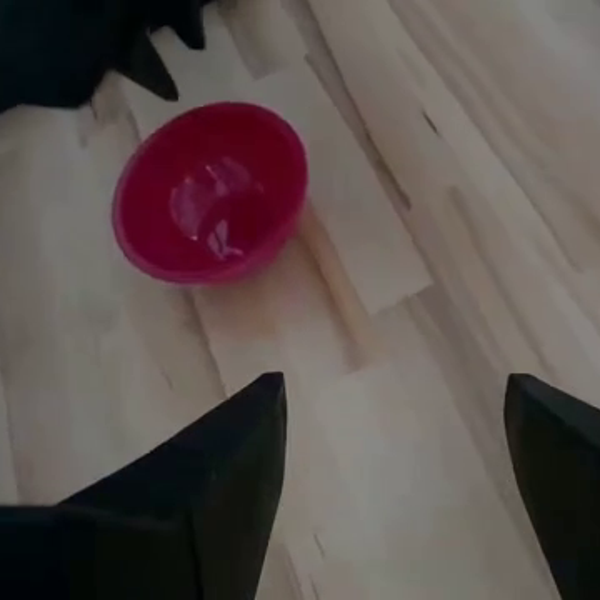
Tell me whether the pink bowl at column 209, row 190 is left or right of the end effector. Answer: Left
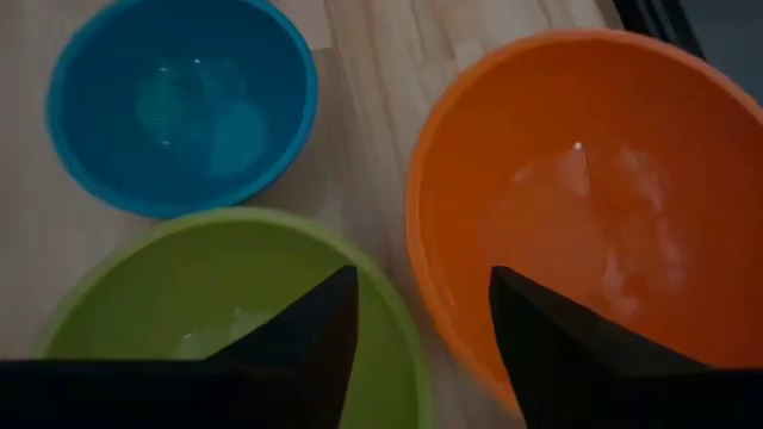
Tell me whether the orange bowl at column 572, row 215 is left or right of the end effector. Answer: Right
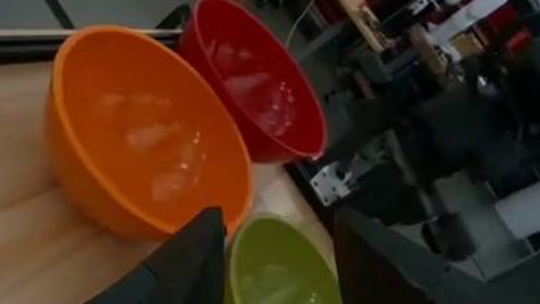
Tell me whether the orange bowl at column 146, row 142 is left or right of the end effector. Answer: Left
